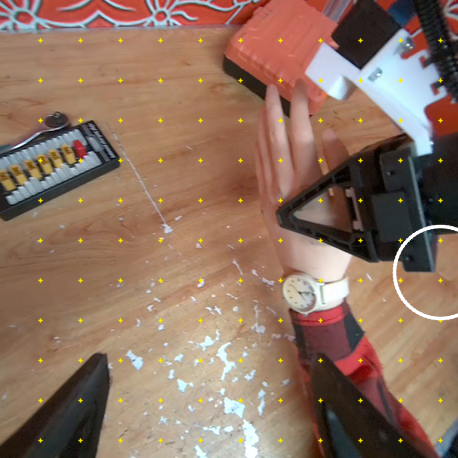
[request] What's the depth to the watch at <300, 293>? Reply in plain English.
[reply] Close to 24.2 cm.
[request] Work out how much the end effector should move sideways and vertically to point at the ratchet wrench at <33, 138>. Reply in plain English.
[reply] Move the gripper 21.7 cm left and 2.5 cm up.
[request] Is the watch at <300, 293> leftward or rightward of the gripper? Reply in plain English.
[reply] right
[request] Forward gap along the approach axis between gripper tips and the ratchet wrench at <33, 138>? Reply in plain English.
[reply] 27.0 cm forward.
